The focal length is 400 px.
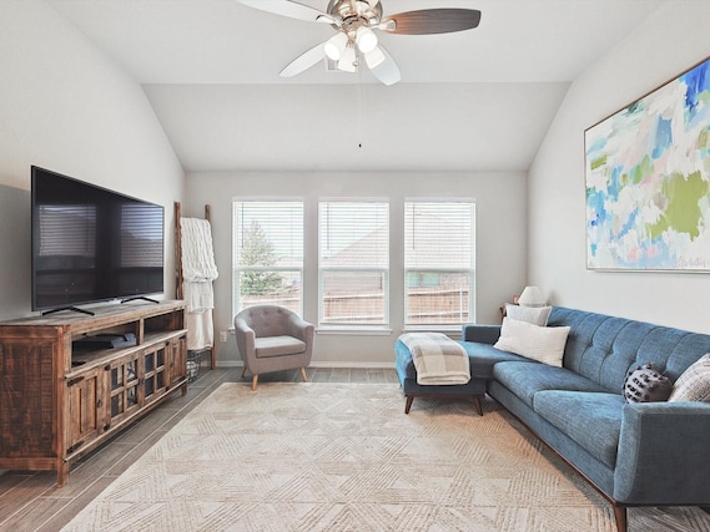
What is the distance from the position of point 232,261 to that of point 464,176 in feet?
10.3

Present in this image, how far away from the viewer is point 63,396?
7.35ft

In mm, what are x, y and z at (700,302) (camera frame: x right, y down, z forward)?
(2107, 221, 2446)

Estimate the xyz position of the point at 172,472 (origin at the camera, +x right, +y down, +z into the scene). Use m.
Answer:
(-1.12, 1.27, 2.43)

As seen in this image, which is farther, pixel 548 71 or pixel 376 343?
pixel 376 343

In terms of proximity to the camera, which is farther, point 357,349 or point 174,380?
point 357,349

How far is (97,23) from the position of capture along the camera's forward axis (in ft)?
9.86

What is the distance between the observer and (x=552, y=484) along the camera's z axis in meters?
2.33

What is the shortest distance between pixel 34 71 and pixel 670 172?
4.24 metres

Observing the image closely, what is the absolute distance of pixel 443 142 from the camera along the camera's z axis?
4629 millimetres

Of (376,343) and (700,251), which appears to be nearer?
(700,251)

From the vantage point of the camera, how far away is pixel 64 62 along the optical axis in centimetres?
290

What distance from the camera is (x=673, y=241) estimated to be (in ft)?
8.55

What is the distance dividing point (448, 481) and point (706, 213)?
219 cm

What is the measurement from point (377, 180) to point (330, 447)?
10.8ft

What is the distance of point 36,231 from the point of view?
2347 millimetres

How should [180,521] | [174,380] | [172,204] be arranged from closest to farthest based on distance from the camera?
[180,521]
[174,380]
[172,204]

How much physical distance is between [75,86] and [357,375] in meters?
3.77

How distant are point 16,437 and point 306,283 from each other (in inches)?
126

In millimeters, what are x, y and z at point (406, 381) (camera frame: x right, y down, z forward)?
(436, 994, 3408)

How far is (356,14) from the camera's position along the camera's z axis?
2.02 meters

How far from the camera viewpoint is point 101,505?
6.84 feet

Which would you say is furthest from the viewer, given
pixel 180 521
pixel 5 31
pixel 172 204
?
pixel 172 204
